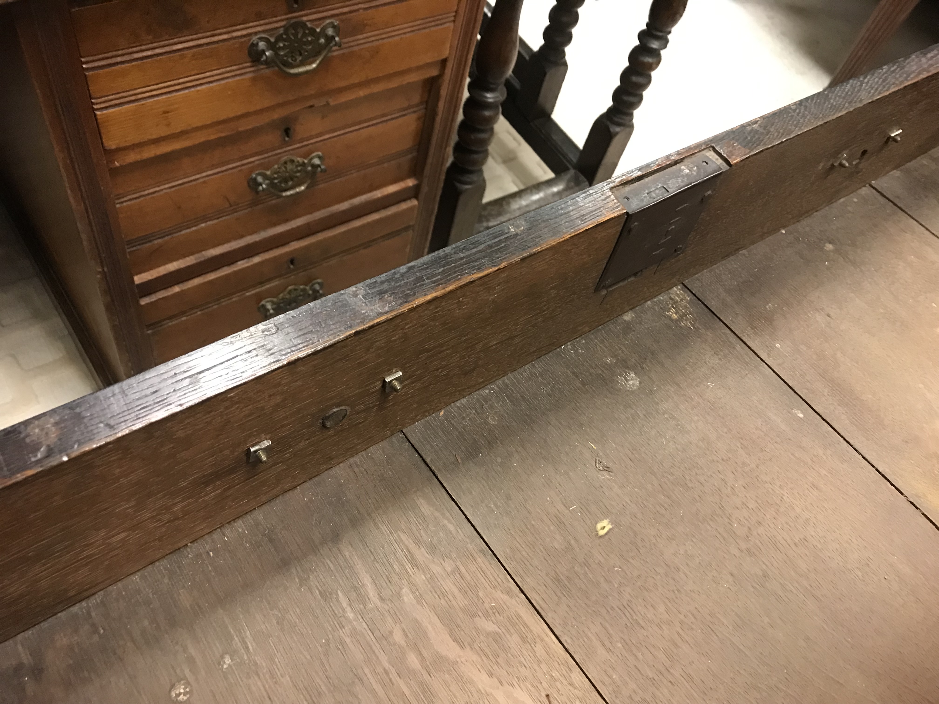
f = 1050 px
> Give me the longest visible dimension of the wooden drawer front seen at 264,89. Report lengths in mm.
Approximately 309 mm.
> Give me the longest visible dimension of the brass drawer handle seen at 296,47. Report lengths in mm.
Approximately 78 mm.
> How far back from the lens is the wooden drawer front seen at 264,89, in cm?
Approximately 91.3 cm.
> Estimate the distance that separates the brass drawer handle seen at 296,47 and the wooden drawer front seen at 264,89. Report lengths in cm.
Approximately 4.9 cm.
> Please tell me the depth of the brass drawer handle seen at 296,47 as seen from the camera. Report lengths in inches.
Approximately 35.0 in.
